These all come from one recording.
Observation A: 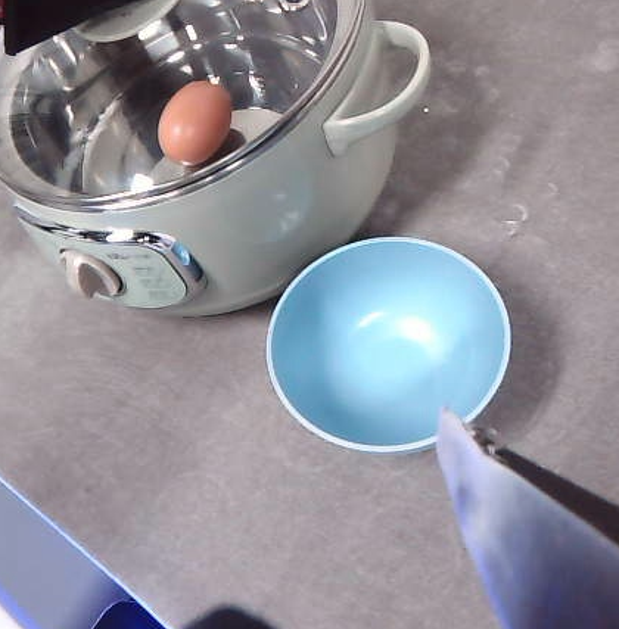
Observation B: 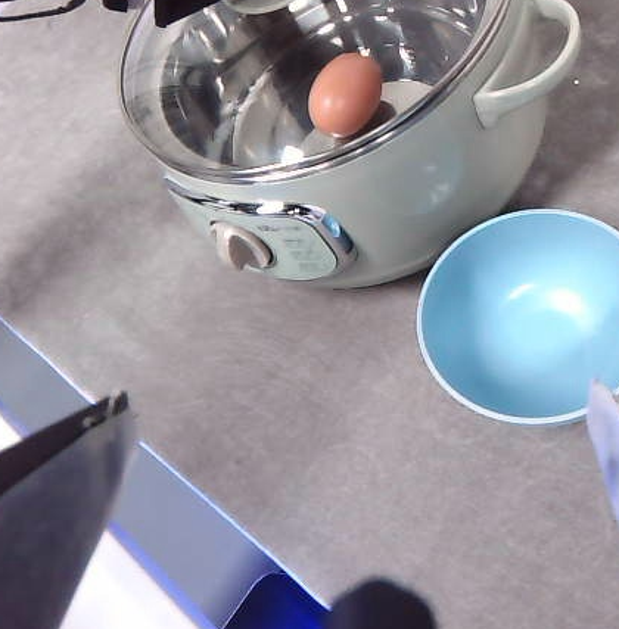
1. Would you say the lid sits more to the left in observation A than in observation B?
yes
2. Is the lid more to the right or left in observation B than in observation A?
right
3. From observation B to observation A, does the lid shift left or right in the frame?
left
